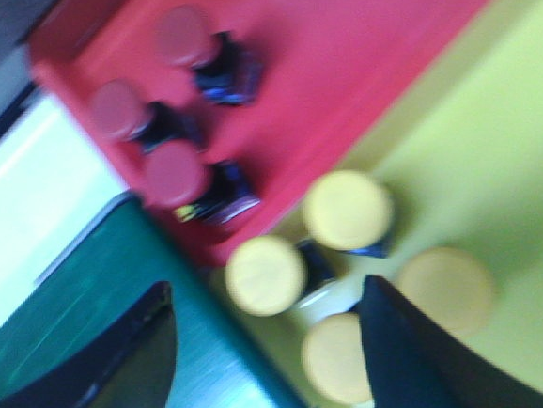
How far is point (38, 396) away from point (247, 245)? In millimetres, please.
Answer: 163 millimetres.
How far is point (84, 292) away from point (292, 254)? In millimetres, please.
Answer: 126 millimetres.
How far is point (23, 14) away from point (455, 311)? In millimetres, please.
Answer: 331 millimetres.
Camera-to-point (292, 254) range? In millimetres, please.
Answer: 223 millimetres.
